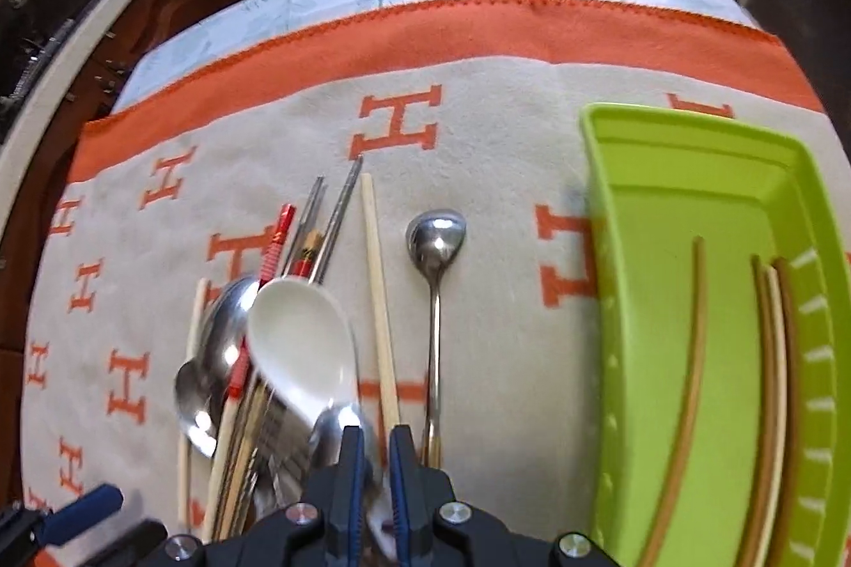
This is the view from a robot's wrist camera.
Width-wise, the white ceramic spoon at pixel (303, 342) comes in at 1.6 in.
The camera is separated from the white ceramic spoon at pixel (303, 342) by 6.0 in.
